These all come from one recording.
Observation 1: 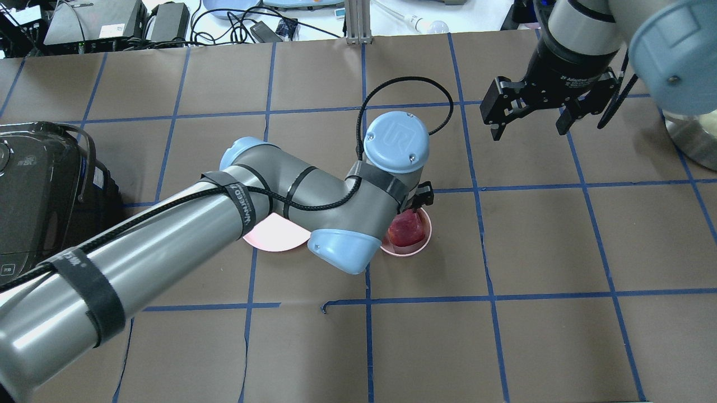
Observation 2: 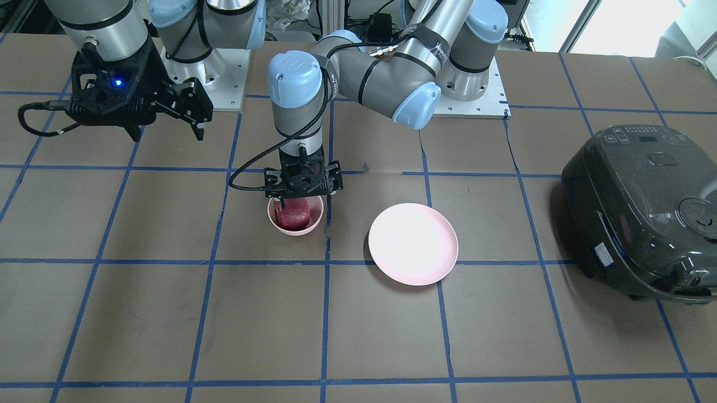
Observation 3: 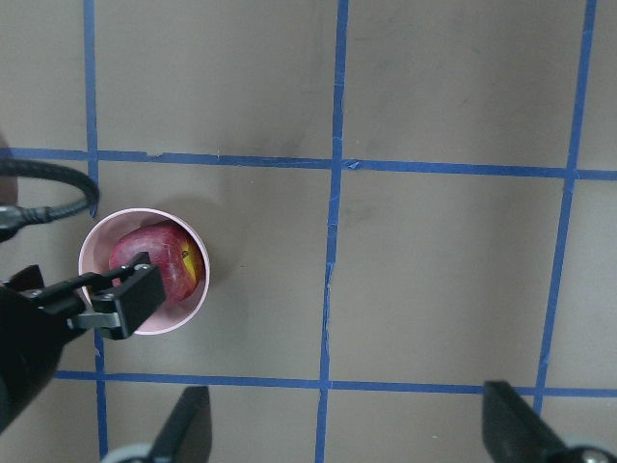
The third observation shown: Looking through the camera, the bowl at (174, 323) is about 41.7 centimetres away.
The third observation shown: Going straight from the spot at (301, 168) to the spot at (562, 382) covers 36.8 centimetres.
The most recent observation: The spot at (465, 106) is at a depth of 43.6 centimetres.
